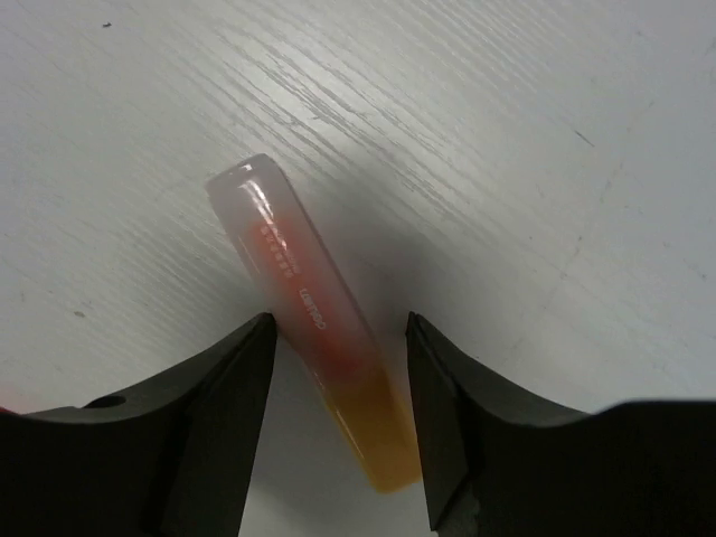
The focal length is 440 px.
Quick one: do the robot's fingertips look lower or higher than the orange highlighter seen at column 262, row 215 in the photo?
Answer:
Lower
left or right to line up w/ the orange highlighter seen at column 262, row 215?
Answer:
Left
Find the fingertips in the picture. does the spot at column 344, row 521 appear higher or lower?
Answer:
Lower
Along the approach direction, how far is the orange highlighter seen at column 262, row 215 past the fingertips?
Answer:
2.1 cm
